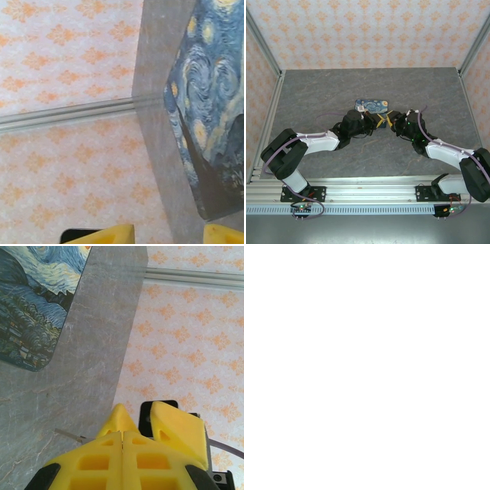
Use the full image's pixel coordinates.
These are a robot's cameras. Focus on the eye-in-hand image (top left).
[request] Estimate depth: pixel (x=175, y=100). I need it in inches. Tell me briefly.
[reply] The z-distance from the camera to pixel (x=175, y=100) is 10.4 inches.
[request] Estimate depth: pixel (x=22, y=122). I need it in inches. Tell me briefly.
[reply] The z-distance from the camera to pixel (x=22, y=122) is 34.0 inches.
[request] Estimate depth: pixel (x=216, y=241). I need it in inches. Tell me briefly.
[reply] The z-distance from the camera to pixel (x=216, y=241) is 2.9 inches.
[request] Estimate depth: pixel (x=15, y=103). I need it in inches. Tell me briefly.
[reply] The z-distance from the camera to pixel (x=15, y=103) is 32.2 inches.
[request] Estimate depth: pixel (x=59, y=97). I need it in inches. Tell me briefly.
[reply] The z-distance from the camera to pixel (x=59, y=97) is 32.9 inches.
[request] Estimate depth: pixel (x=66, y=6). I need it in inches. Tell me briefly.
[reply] The z-distance from the camera to pixel (x=66, y=6) is 22.9 inches.
